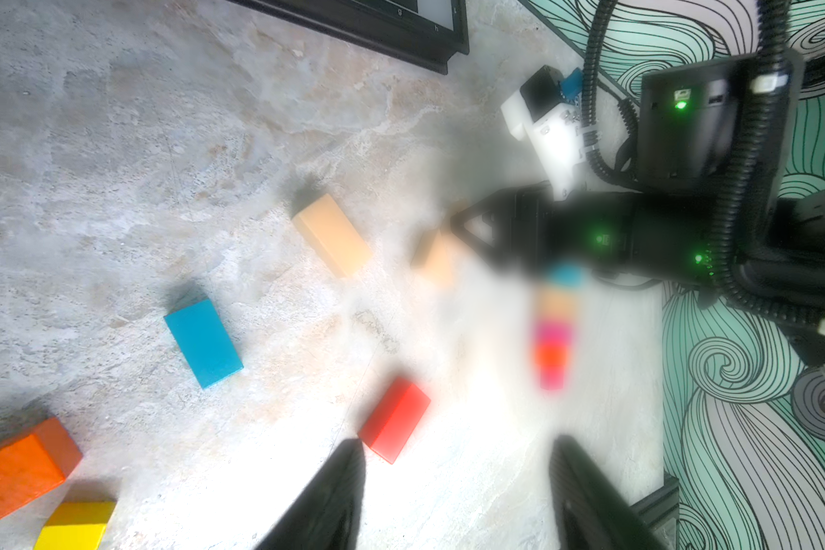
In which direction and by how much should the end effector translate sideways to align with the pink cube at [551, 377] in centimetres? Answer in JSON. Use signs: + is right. {"right_cm": 12.6}
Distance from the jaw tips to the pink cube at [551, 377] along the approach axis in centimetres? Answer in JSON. {"answer_cm": 25.5}
